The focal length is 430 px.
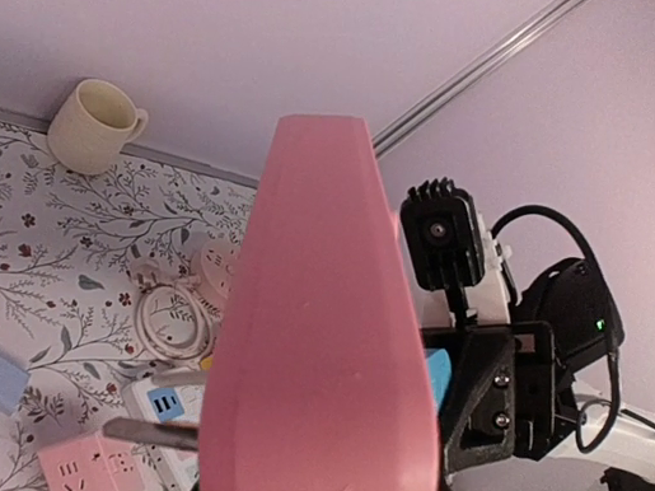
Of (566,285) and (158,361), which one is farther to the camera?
(158,361)

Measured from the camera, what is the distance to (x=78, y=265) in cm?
42.4

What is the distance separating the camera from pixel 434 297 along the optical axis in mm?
214

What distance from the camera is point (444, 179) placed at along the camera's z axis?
0.20 metres

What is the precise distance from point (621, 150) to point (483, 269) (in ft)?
2.12

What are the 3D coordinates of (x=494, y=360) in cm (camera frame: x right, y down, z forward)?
(7.3, 5.1, 17.8)

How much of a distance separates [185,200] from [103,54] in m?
0.25

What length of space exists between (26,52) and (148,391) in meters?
0.41

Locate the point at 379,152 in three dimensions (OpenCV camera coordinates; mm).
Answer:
(111, -199, 905)

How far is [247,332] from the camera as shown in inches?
2.51

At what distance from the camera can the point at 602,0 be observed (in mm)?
659

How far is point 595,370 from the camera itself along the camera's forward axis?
624 mm

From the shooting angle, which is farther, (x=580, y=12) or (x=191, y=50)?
(x=580, y=12)

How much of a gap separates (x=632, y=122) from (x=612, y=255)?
9.62 inches

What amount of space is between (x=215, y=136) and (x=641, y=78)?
0.79m

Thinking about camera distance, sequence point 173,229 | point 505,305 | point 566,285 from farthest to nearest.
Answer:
1. point 173,229
2. point 566,285
3. point 505,305

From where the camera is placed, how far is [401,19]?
0.62 meters

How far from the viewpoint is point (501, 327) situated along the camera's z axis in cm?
20.5

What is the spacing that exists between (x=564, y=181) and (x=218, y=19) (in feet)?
2.08

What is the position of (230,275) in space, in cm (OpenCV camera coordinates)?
(-13.0, 4.1, 57.5)

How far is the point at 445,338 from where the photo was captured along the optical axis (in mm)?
207

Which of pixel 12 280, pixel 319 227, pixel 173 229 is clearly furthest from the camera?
pixel 173 229

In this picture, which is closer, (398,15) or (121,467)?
(121,467)
